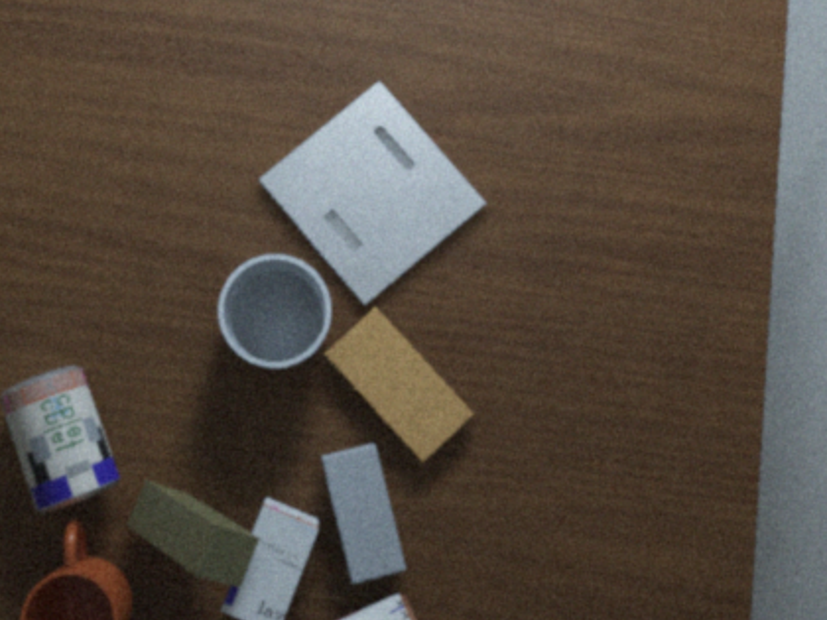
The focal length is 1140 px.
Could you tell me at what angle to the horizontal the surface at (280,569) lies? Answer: 0°
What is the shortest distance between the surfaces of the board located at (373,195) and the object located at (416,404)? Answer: 0.8 centimetres
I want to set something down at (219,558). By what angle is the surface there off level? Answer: 39°
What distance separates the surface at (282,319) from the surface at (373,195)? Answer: 14.1 centimetres
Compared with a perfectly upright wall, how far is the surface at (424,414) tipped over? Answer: 90°
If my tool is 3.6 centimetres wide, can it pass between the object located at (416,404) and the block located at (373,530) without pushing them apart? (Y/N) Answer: N
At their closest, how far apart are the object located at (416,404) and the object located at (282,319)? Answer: 0.9 centimetres
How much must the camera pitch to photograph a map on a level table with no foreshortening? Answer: 7°
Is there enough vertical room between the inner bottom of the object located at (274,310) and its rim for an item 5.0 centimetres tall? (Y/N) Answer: Y
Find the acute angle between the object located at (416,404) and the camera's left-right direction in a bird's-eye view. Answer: 47°
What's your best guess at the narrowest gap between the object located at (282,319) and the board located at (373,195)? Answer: 2.2 centimetres
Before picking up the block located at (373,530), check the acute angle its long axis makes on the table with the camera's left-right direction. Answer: 76°
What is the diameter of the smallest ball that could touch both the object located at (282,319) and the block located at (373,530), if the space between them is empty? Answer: 8.4 centimetres
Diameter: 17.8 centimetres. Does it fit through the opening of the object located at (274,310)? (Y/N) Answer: N
